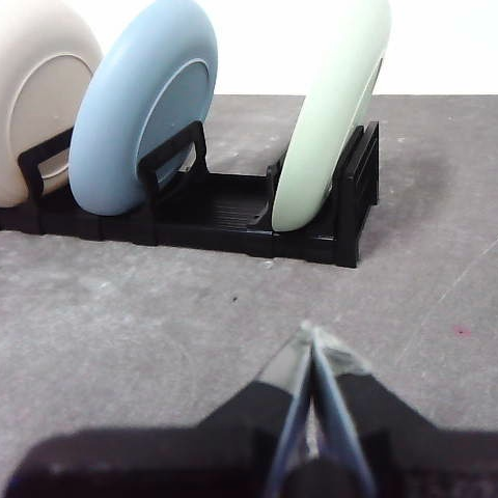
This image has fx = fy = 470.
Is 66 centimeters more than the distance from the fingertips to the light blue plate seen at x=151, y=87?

Yes.

